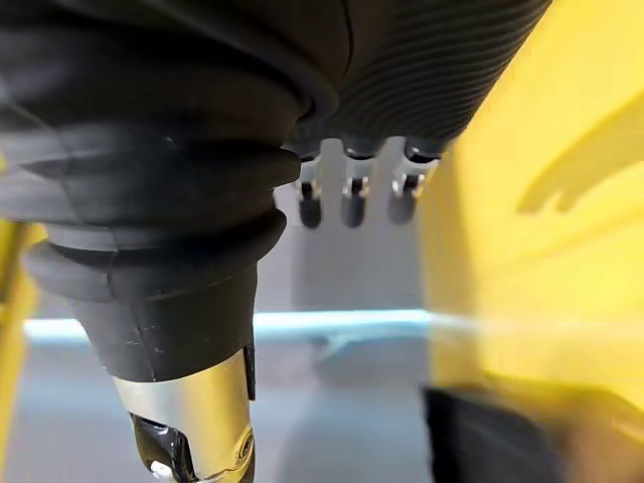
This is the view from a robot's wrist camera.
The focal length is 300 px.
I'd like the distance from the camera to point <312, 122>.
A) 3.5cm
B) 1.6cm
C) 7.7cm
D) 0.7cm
C)
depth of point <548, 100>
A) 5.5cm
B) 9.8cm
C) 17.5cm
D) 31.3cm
C)
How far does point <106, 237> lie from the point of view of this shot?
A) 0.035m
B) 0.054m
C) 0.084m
B)
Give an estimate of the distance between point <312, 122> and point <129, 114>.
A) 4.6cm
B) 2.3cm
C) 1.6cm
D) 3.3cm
A)
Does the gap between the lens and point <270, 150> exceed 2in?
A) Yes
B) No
A)
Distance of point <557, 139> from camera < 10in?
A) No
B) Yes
B)
